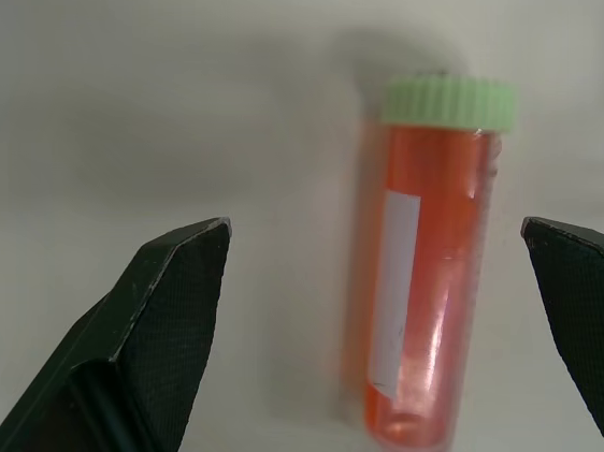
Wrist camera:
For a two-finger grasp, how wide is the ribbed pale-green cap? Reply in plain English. Maybe 1.3 centimeters.
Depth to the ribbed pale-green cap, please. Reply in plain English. Estimated at 10.8 centimeters.
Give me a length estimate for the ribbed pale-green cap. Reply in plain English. 3.5 centimeters end to end.
